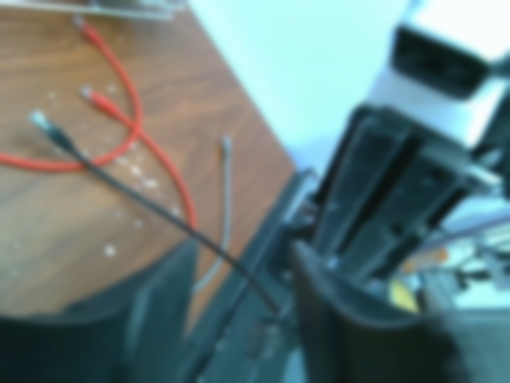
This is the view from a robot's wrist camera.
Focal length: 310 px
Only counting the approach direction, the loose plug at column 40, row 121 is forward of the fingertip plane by 171 millimeters.
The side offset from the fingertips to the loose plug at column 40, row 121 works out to 204 millimeters to the left.
